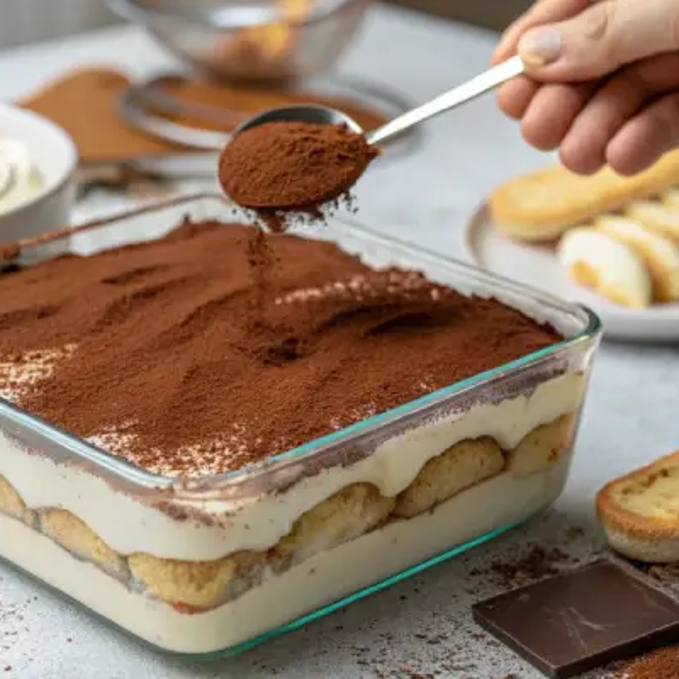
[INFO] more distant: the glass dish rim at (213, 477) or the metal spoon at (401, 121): The metal spoon.
